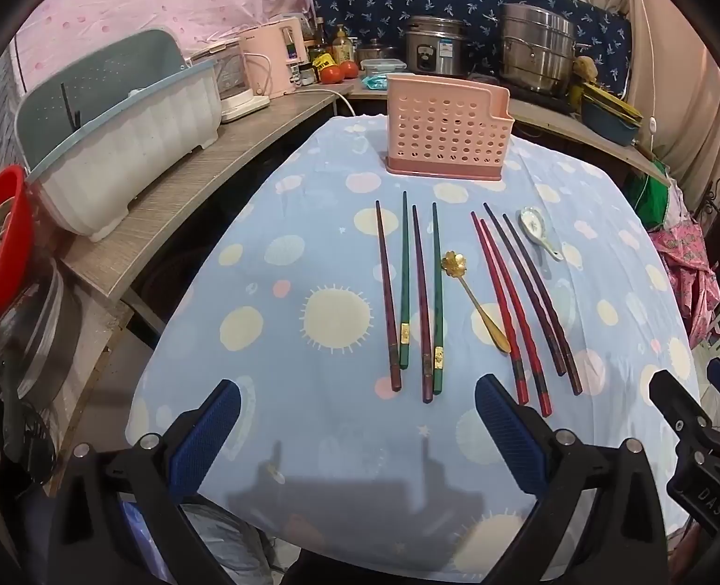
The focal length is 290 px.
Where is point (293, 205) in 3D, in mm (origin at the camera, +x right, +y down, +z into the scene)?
(-89, -117, 366)

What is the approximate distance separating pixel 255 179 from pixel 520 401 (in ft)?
1.644

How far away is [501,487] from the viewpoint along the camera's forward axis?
159mm

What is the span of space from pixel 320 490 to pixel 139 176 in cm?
48.7

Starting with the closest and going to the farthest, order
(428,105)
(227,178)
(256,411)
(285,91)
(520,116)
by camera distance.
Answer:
(256,411), (428,105), (227,178), (520,116), (285,91)

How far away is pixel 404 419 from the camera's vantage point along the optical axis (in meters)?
0.202

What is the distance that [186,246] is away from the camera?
60.7 cm

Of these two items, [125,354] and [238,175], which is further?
[238,175]

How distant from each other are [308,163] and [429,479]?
45.2 cm

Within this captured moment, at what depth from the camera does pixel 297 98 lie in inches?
24.17

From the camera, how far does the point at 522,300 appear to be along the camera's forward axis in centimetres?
25.8

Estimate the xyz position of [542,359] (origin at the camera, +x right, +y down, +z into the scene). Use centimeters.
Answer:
(16.6, 6.0, 21.9)

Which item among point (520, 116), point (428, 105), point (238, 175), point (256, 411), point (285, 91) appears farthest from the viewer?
point (285, 91)

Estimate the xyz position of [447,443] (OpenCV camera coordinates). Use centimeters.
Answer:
(6.6, 11.3, 18.7)

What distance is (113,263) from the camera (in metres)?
0.270

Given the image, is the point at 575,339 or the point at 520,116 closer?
the point at 575,339

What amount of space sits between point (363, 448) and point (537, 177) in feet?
1.604

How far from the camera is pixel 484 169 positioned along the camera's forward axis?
38.3cm

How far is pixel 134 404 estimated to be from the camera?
21.6cm

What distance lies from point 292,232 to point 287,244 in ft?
0.066

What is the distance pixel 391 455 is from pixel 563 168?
1.947 feet

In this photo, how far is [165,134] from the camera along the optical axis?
339 mm
